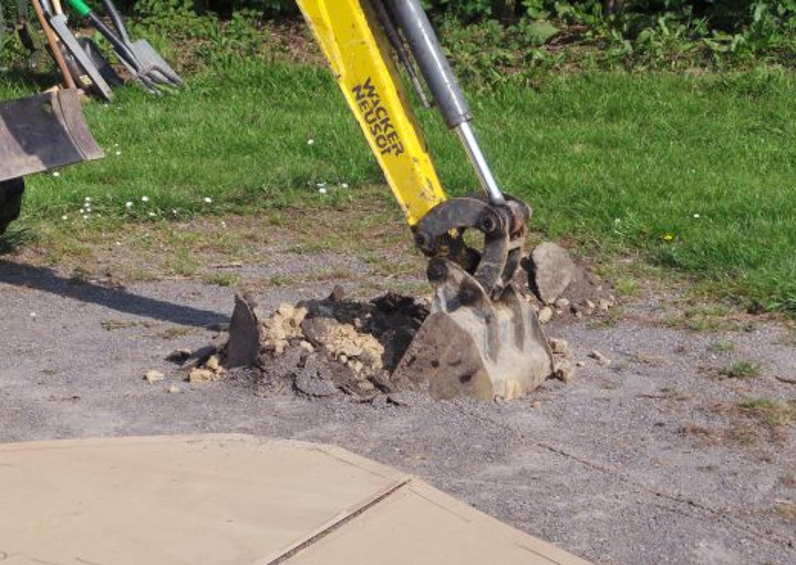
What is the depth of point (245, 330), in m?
9.90
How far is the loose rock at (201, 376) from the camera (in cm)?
991.7
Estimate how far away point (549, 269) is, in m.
11.62
